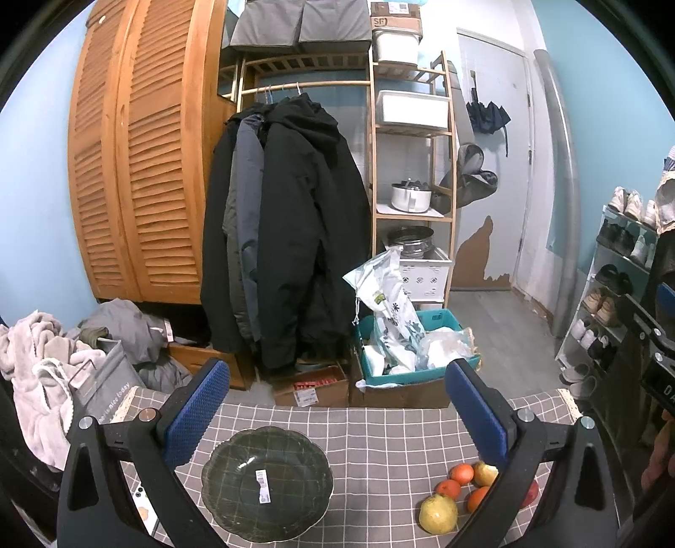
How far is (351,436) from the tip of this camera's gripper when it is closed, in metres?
0.41

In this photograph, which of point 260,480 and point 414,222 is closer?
point 260,480

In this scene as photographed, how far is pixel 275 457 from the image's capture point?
41.7cm

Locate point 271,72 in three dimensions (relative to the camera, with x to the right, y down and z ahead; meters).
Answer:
(-0.274, -0.898, 0.792)

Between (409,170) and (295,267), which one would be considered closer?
(295,267)

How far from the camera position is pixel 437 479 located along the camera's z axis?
36.1cm

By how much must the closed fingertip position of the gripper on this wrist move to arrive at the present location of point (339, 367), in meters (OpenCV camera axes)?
(0.015, 0.279, 0.814)

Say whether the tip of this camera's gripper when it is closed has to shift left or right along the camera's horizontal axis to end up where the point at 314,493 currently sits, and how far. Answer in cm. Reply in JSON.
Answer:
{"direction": "left", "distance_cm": 3.7}

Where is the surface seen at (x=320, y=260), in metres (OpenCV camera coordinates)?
(-0.042, -0.068, 0.710)

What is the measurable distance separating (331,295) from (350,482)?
0.50m

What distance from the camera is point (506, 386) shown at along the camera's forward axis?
949 mm

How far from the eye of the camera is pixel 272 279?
63.0 cm

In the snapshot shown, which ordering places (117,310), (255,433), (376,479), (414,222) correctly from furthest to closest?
(414,222) > (117,310) > (255,433) > (376,479)

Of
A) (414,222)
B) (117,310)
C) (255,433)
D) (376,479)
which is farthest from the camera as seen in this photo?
(414,222)

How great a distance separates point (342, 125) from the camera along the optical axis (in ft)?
3.16

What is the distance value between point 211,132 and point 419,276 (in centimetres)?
83.5

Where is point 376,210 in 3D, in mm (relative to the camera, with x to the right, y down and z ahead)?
(134, -250, 834)

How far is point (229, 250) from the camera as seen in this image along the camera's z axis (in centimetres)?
64.1

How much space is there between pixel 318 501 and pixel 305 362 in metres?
0.69

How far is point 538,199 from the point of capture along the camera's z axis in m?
1.37

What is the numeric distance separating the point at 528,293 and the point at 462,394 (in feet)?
6.89

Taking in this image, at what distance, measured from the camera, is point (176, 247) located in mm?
719

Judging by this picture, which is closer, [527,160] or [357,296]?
[357,296]

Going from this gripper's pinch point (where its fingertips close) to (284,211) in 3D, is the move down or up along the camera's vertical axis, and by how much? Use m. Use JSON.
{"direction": "up", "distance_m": 0.217}

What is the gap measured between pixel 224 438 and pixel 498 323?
160.0 cm

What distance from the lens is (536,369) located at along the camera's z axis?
1.01 m

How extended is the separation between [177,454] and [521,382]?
137.6cm
